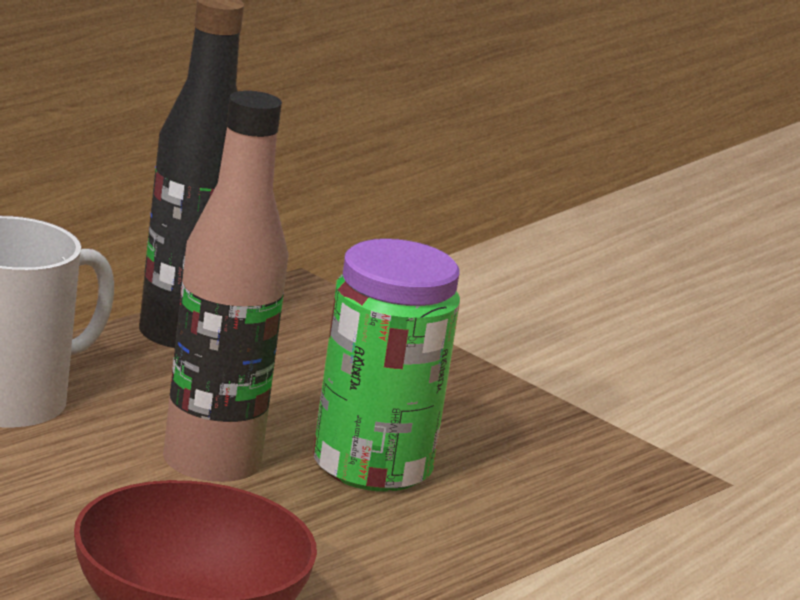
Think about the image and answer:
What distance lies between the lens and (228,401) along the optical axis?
1467 millimetres

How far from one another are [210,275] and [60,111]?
2.56m

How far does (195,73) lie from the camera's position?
5.236 ft

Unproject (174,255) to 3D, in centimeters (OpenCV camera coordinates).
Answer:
(-14.7, -2.9, 162.7)

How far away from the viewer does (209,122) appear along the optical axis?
5.239ft

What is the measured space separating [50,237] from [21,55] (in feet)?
8.81

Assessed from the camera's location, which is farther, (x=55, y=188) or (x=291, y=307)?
(x=55, y=188)

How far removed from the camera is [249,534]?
1.38 metres

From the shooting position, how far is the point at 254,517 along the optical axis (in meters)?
1.38

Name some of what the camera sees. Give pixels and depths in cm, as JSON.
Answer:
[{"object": "jar", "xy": [387, 365], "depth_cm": 146.5}]

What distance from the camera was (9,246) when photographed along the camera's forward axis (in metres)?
1.55

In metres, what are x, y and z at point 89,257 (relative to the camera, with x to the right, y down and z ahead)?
(-0.192, -0.026, 1.548)

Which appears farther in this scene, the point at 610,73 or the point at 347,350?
the point at 610,73

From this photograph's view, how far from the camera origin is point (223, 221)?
56.44 inches

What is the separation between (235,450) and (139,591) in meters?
0.22

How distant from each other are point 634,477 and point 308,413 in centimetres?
21.0

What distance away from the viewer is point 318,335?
1.70m

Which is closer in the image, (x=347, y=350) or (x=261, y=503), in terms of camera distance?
(x=261, y=503)
